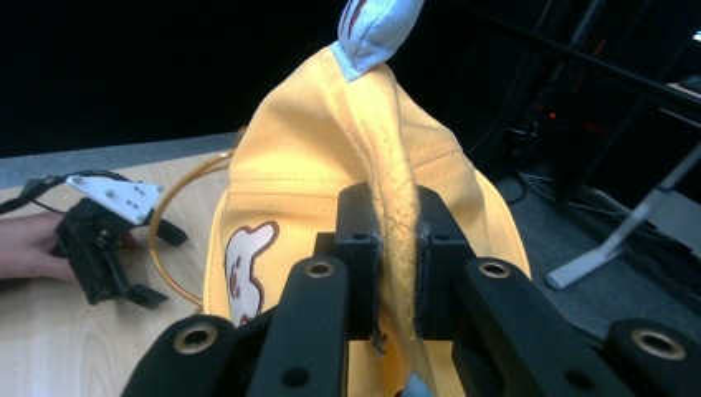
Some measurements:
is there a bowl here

no

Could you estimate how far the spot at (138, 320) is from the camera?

39 centimetres

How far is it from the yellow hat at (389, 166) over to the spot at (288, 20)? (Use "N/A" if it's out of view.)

141 centimetres

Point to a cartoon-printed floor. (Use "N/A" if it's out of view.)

N/A

